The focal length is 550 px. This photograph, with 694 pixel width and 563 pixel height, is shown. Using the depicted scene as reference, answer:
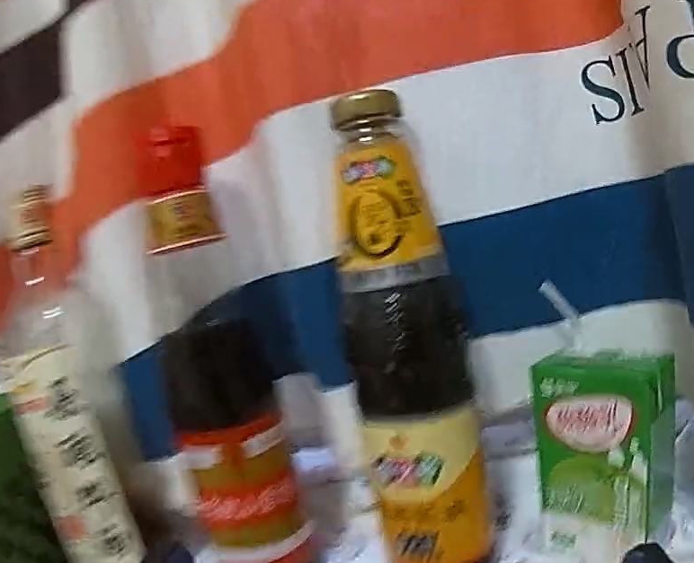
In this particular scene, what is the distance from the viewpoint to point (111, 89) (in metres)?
0.289

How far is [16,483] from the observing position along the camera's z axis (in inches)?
11.13

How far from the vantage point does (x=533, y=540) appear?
269mm

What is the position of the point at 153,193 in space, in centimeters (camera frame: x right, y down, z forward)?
(-10.0, -4.8, 27.2)

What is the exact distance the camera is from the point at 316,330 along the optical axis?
0.921 feet

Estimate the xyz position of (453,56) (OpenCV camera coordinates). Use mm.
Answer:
(49, -115, 256)

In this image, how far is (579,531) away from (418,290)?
0.495ft

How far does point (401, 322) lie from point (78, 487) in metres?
0.213

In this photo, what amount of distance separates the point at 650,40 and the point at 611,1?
0.230 ft

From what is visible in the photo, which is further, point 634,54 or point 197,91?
point 197,91

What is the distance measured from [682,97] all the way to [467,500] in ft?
0.655

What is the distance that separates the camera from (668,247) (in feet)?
0.786

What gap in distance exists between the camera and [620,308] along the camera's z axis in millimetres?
265

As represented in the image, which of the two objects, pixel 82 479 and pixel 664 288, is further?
pixel 82 479

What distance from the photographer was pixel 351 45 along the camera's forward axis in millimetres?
255

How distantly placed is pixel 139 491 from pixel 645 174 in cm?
33.3

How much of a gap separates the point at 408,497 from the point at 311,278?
0.116 meters

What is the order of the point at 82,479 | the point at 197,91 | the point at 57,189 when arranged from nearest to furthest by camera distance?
the point at 82,479, the point at 197,91, the point at 57,189

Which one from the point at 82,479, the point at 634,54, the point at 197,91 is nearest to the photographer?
the point at 634,54

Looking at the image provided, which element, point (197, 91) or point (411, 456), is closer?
point (411, 456)

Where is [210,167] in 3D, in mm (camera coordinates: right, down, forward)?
(-83, -71, 325)

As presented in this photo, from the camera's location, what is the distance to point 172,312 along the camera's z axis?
0.279m

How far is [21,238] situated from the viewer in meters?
0.283
